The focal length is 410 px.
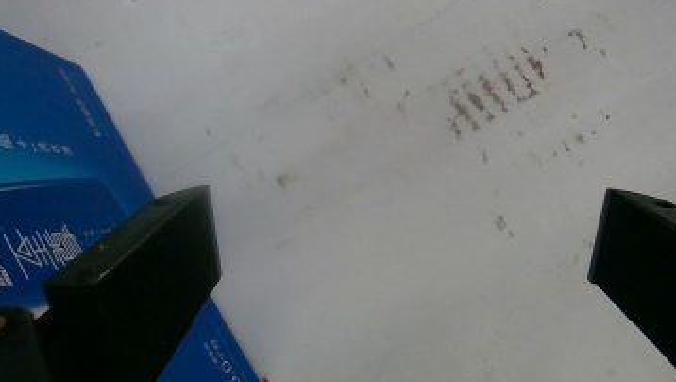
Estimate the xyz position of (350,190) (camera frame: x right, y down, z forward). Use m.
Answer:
(0.008, -0.001, 0.266)

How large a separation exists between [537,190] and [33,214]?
26.6 centimetres

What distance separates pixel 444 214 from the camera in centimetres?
26.2

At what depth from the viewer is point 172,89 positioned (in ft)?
0.90

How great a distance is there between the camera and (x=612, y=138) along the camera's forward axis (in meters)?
0.25

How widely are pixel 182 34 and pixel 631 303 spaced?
280 mm

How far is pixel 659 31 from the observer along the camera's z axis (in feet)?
0.82

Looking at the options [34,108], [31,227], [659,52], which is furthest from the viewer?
[659,52]

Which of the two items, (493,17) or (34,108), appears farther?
(493,17)

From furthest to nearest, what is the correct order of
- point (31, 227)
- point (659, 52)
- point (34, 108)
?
point (659, 52), point (34, 108), point (31, 227)

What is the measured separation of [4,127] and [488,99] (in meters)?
0.25

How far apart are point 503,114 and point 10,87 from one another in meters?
0.27

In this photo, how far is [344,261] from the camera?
10.52 inches

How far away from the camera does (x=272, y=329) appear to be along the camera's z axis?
0.27 meters

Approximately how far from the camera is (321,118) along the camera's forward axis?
0.27 meters

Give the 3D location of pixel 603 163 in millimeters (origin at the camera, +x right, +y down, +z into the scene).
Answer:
(172, -18, 254)

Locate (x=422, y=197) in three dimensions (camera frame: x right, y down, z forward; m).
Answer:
(0.055, 0.004, 0.263)

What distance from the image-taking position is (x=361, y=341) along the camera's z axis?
26.7 centimetres

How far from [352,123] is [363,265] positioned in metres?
0.09

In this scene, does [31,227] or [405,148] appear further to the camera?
[405,148]

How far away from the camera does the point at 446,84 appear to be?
0.26 m

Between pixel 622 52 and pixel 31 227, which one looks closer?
pixel 31 227

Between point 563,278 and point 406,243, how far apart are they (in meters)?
0.10
